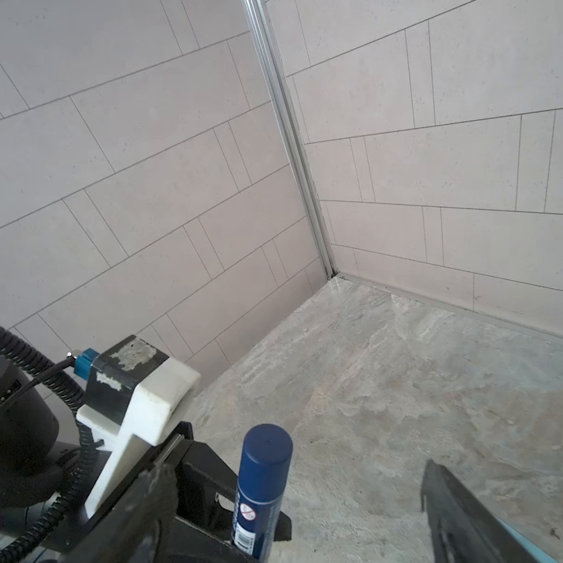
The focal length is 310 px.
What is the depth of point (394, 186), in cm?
63.9
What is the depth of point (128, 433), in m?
0.154
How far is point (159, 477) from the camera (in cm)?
8.7
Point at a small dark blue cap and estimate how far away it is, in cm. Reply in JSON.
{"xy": [268, 440], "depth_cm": 15.7}
